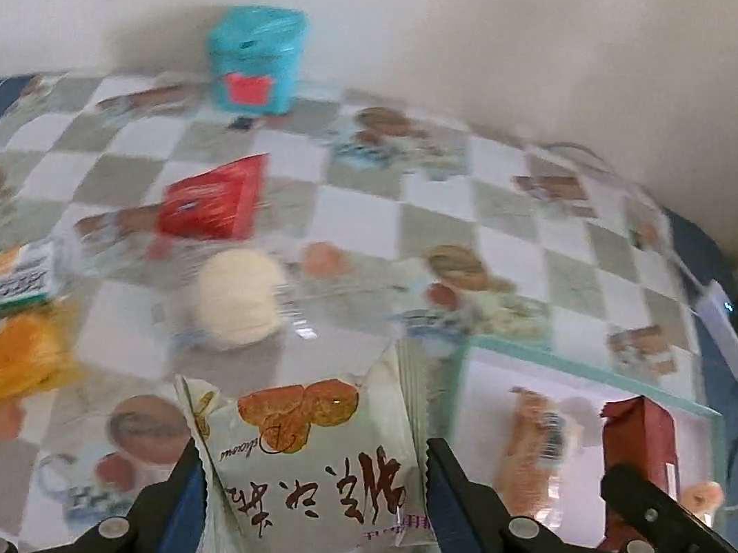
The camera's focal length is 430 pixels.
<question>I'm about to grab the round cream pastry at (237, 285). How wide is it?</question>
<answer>47 mm</answer>
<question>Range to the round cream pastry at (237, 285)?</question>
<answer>235 mm</answer>
